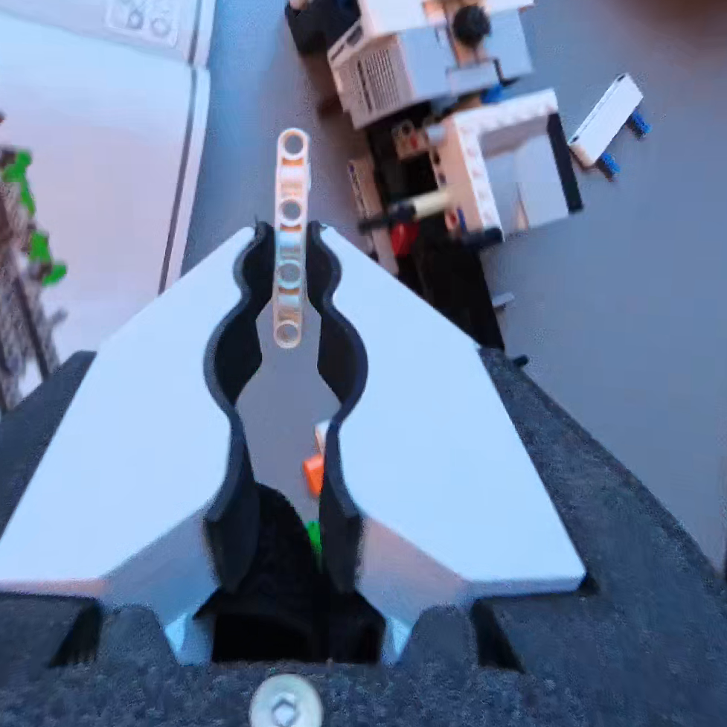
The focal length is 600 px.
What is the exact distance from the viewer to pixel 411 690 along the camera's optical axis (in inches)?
2.19

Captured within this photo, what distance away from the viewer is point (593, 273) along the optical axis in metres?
0.331

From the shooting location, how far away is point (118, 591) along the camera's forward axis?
0.208ft

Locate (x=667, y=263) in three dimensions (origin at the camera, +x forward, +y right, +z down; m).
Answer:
(0.355, 0.167, -0.060)

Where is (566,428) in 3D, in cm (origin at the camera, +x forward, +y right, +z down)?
(8.8, 2.7, 0.8)

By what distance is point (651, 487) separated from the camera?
36.4 cm

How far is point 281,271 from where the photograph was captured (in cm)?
14.6

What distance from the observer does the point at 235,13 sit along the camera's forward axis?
0.757ft

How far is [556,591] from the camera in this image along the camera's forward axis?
0.228 feet

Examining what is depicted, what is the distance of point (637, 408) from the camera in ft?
1.163

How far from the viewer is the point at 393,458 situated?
0.266 feet
